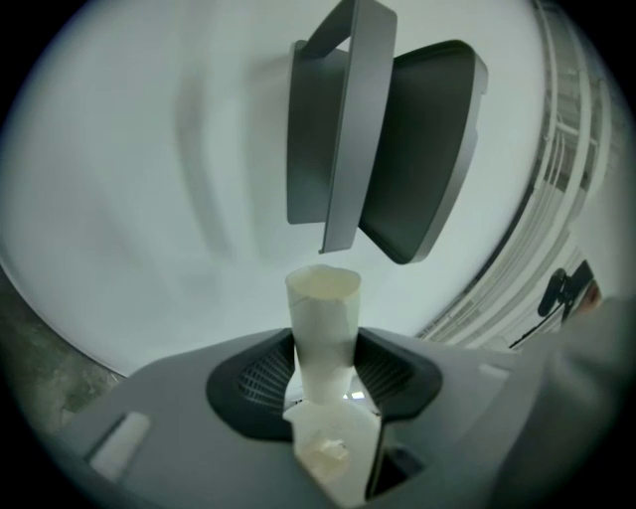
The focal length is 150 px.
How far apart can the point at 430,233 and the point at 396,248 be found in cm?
3.2

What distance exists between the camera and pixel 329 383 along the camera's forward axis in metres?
0.10

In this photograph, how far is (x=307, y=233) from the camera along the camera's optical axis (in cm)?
15.2

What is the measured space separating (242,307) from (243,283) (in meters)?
0.05

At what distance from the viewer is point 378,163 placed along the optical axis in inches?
4.77

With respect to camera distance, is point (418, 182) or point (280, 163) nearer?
point (418, 182)

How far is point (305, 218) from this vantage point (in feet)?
0.47

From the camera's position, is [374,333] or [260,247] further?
[260,247]

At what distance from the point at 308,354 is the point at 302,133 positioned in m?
0.17

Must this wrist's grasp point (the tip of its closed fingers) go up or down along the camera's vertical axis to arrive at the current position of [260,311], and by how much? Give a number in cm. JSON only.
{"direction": "down", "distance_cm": 2.9}

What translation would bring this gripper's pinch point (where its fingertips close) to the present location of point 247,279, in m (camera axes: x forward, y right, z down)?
(0.052, -0.090, -0.024)

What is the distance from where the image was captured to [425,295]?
1.248 ft

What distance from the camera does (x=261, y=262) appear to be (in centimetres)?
15.6

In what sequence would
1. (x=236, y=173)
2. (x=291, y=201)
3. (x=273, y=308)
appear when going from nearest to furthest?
(x=236, y=173), (x=291, y=201), (x=273, y=308)

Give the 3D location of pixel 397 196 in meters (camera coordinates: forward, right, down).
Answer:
(0.108, 0.063, -0.046)

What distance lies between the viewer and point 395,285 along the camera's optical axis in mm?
268

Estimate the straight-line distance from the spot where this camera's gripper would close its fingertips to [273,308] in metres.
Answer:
0.12

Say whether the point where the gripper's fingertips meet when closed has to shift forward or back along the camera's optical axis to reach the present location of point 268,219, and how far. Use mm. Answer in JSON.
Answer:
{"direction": "forward", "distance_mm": 22}

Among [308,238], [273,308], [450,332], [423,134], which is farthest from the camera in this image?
[450,332]

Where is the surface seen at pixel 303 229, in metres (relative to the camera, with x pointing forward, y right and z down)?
(0.149, -0.015, -0.025)

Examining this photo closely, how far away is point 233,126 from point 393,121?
0.414 feet

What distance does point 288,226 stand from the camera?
142 millimetres

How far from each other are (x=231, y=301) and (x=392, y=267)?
0.24m

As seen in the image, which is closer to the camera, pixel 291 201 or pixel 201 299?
pixel 291 201

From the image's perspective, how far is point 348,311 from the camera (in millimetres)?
82

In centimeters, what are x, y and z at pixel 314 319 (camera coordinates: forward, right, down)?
(8.2, -0.2, 3.8)
